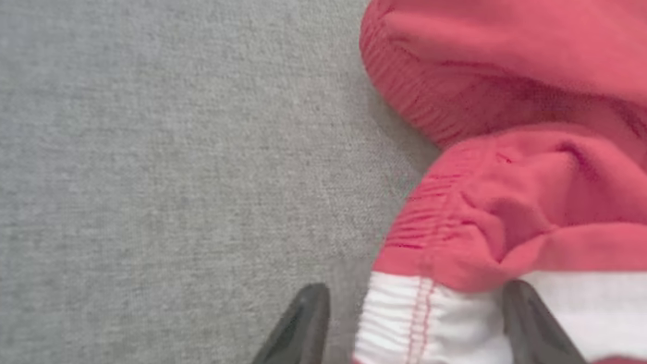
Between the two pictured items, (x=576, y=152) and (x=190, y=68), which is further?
(x=190, y=68)

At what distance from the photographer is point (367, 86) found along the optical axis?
6.75 inches

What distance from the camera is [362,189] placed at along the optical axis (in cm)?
14.4

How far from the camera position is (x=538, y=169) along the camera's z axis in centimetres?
9.8

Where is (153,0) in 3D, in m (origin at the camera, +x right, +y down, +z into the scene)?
(-0.053, -0.057, 0.166)

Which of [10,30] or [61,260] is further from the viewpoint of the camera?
[10,30]

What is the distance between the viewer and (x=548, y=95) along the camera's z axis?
4.57 inches

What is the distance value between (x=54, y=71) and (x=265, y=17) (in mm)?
71

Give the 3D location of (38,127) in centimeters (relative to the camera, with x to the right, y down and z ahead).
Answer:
(-6.9, -1.2, 12.7)

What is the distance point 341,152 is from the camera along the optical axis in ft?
0.491

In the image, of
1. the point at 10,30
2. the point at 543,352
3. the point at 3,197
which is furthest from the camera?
the point at 10,30

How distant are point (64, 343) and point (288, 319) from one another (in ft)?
0.158

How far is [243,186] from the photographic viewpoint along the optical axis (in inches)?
5.25

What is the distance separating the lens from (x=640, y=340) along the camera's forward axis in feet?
0.259

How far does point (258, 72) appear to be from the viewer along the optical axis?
0.525ft

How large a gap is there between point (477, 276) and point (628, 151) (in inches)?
2.12

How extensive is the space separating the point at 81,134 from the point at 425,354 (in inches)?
4.01

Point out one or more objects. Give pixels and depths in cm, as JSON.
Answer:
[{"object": "garment", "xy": [422, 339], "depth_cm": 8.9}]
